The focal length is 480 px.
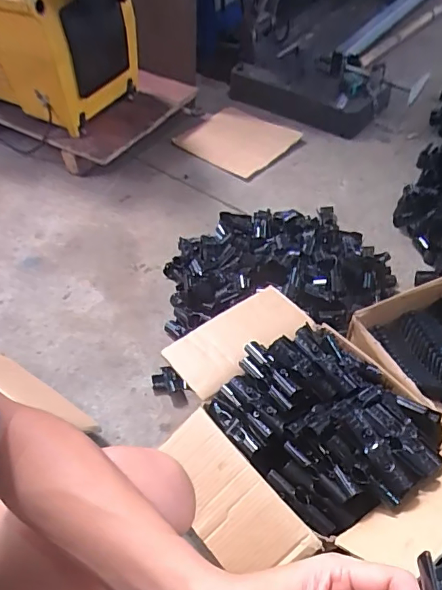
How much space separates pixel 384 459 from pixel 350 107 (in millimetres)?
1226

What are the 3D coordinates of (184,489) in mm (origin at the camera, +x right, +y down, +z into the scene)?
(-36, 180, 418)

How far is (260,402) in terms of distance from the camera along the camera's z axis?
2.448 feet

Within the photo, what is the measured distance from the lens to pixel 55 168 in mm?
1500

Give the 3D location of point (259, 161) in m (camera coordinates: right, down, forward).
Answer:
(0.113, -0.348, 1.521)

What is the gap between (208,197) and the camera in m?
1.410

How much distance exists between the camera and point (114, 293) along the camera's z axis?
1149 millimetres

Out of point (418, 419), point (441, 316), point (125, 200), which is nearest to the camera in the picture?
point (418, 419)

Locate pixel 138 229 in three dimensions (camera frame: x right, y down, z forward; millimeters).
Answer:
(-208, -145, 1326)

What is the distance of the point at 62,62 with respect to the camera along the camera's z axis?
1351mm

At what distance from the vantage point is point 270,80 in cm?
168.3

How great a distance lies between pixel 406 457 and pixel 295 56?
55.10 inches

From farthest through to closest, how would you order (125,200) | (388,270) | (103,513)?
(125,200) > (388,270) > (103,513)

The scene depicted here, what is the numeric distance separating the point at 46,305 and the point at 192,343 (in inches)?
17.43

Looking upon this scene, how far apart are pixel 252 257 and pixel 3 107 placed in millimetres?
875

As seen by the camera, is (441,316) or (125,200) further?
(125,200)

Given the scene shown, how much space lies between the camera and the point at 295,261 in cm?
111.3

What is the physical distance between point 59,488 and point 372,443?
46.4cm

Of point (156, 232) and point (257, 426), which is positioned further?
point (156, 232)

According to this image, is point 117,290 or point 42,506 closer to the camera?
point 42,506

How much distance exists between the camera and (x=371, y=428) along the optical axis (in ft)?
2.148

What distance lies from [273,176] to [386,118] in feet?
1.647

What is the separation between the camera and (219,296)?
1.078 m
